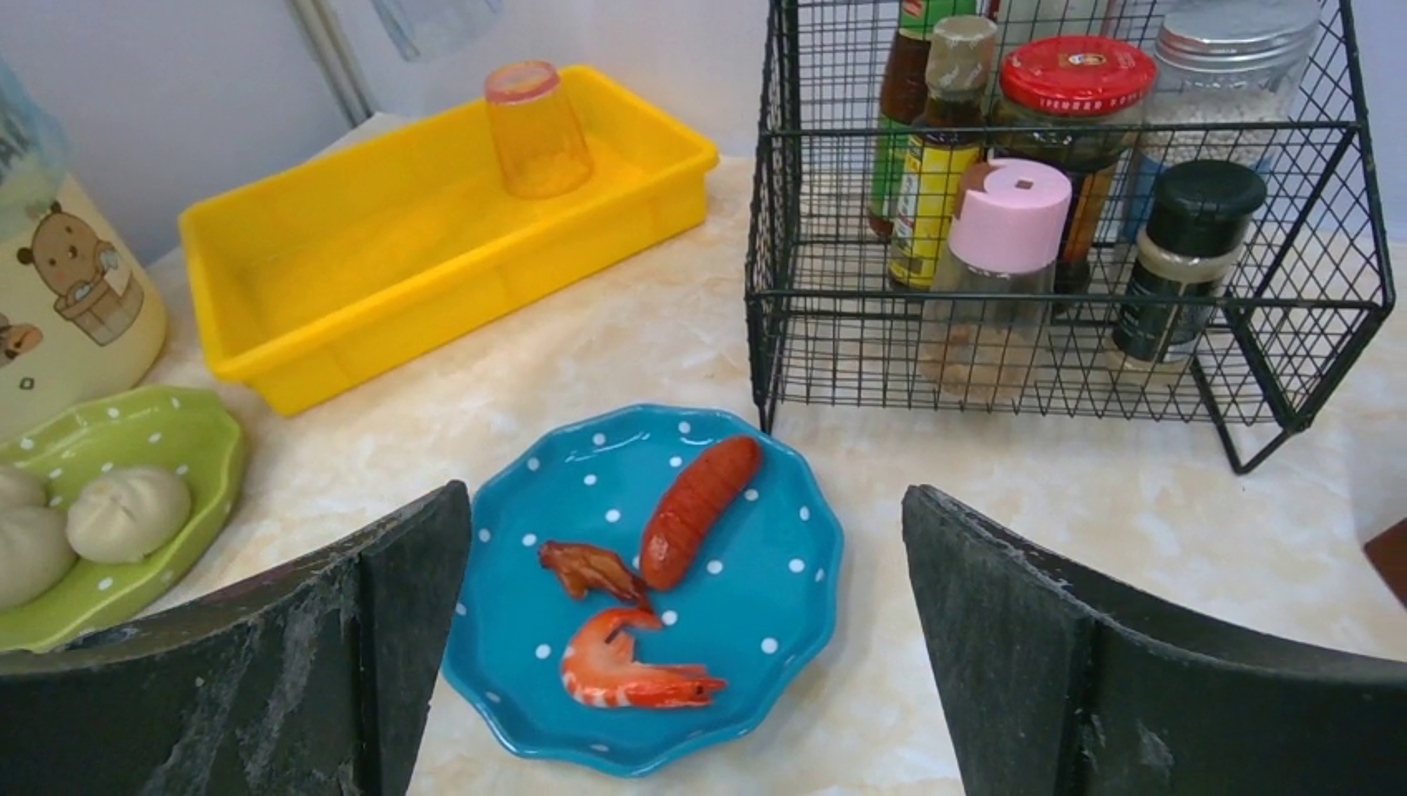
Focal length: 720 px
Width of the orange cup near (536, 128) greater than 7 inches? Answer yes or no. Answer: No.
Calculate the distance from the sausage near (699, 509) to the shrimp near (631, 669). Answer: 3.2 inches.
